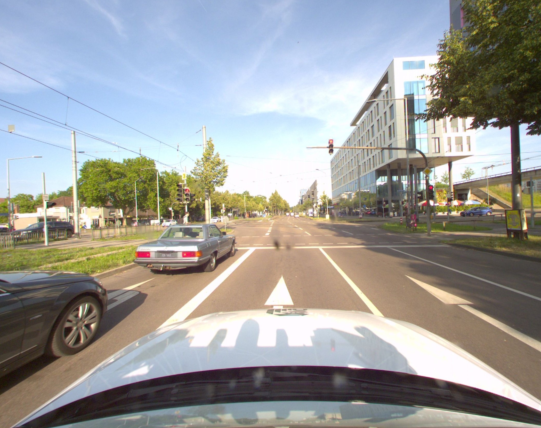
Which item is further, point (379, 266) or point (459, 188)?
point (459, 188)

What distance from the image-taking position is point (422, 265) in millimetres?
6994

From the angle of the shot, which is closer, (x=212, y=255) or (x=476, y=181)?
(x=212, y=255)

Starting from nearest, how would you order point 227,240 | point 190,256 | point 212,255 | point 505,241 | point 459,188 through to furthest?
1. point 190,256
2. point 212,255
3. point 227,240
4. point 505,241
5. point 459,188

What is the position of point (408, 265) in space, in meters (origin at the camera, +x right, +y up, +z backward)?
(4.01, -1.48, -7.07)

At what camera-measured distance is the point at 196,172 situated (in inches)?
723

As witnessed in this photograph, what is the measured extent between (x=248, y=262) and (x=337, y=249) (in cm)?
429

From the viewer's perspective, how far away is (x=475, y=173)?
64.0 metres

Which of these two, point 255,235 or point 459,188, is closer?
point 255,235

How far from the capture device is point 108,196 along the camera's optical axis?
197 ft

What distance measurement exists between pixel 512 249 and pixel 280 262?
8.49 meters

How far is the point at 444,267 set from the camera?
661 cm

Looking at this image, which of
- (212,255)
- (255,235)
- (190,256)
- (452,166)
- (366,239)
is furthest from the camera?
(452,166)

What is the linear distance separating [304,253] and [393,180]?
5385 cm

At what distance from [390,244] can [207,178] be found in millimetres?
13147

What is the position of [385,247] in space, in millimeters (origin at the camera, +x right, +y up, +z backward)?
(5010, -1443, -10682)

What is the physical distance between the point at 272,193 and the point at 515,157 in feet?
215

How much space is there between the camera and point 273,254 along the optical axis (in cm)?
962

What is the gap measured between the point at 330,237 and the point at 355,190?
38.0 metres

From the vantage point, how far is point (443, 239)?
1272 cm

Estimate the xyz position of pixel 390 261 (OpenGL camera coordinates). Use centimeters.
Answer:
(378, -146, -770)

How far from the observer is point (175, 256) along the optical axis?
6053 millimetres

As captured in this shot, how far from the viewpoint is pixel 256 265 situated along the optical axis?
7.51m
